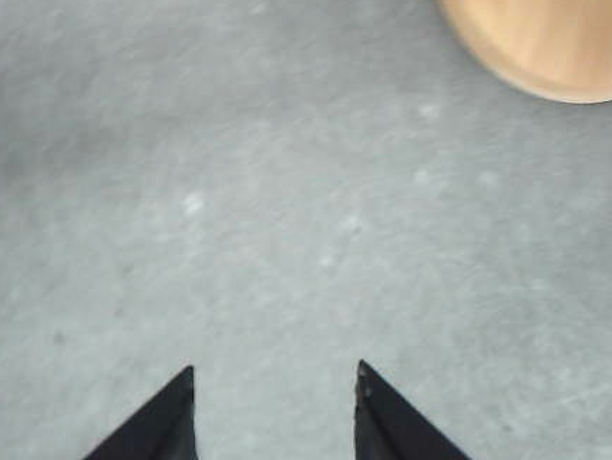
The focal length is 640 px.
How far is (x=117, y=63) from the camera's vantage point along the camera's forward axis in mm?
299

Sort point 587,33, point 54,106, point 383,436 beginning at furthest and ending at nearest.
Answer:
point 587,33 > point 54,106 > point 383,436

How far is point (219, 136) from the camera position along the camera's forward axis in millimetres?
307

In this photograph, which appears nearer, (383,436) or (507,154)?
(383,436)

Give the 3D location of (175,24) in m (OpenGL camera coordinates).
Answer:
(-0.062, 0.097, -0.304)

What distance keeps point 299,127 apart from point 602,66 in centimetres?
15.3

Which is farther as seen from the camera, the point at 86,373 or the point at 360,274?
the point at 360,274

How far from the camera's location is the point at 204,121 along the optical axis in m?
0.306

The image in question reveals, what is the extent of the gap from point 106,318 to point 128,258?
1.16 inches

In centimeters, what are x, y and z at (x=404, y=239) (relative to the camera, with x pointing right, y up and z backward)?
(4.9, -0.5, -32.2)

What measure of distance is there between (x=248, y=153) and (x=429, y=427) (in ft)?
0.732

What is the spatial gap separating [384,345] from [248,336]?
2.65 inches

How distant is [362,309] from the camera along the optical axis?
0.317m

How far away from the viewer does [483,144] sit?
329mm

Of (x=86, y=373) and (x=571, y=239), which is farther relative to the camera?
(x=571, y=239)

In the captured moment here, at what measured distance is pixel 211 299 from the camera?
1.000 ft

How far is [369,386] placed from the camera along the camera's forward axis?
11.7 centimetres

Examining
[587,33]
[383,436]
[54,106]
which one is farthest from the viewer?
[587,33]

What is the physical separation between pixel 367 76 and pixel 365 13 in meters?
0.031

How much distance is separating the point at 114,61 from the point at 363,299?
0.164 m

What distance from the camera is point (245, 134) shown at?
30.9cm

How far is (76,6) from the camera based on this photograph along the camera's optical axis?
11.68 inches

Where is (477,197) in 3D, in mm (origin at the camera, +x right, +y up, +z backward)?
(86, 16, -328)
